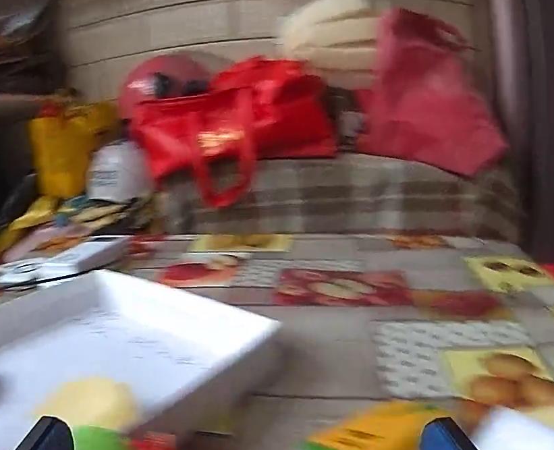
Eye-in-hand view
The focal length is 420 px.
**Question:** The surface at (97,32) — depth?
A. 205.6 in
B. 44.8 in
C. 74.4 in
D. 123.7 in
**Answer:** B.

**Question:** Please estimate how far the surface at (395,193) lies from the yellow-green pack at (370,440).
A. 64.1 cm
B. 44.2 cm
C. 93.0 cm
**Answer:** A.

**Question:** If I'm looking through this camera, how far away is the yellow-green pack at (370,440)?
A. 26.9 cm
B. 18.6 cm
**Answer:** B.

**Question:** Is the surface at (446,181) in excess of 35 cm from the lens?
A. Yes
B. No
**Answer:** A.

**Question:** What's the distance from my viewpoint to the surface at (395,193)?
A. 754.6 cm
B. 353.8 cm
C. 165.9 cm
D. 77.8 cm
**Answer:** D.

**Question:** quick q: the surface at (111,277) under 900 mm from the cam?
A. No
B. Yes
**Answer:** B.

